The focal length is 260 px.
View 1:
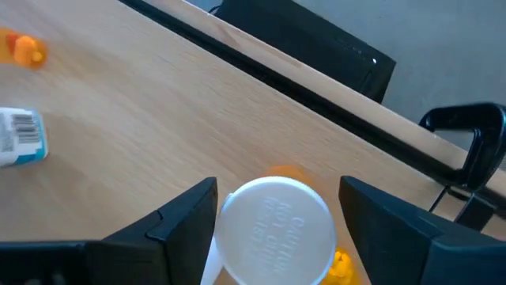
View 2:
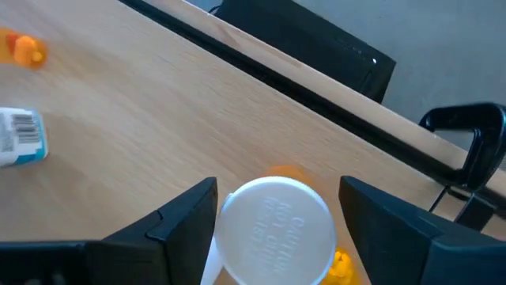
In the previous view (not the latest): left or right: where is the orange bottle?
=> left
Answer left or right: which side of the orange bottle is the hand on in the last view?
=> right
